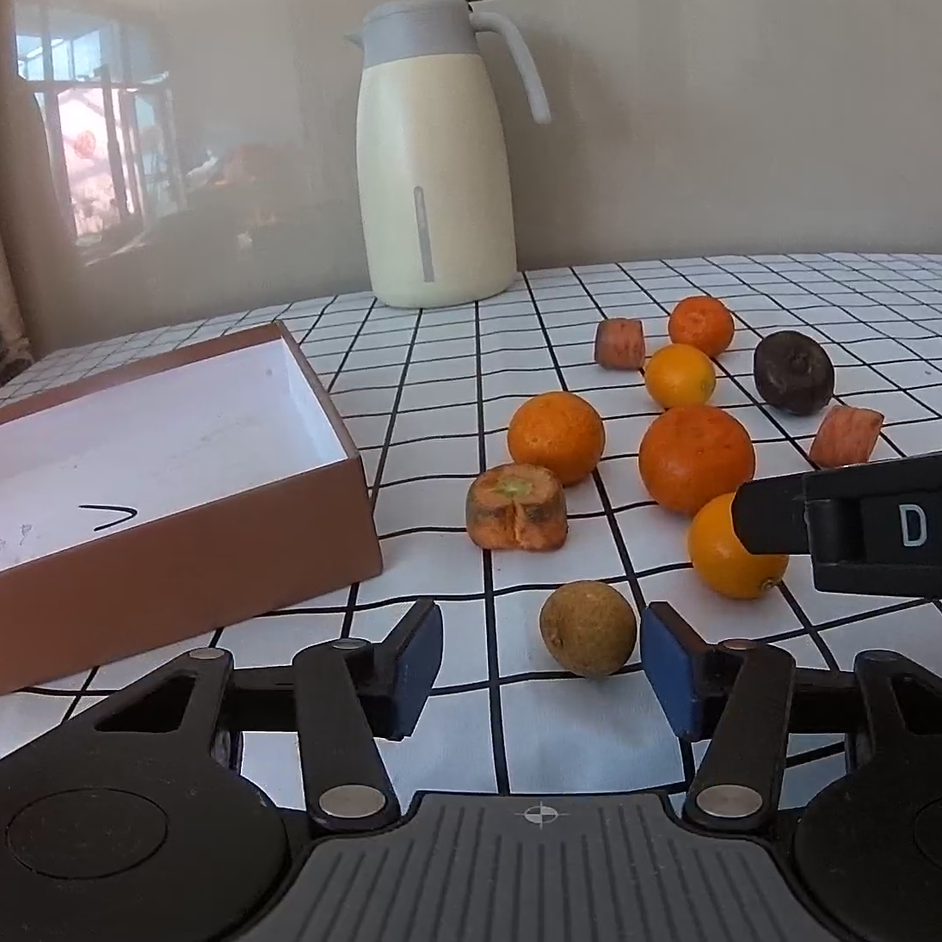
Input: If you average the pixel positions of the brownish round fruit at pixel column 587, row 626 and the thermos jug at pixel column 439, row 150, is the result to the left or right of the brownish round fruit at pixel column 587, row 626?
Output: Left.
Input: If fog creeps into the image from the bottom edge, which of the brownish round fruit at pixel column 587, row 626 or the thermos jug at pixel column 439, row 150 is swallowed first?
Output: The brownish round fruit.
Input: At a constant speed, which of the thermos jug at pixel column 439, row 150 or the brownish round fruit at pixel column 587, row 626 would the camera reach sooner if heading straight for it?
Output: The brownish round fruit.
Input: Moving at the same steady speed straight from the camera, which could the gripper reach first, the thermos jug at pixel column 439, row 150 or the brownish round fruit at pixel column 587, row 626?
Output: The brownish round fruit.
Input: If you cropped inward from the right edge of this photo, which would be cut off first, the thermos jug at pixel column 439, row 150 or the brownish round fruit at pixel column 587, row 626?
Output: The brownish round fruit.
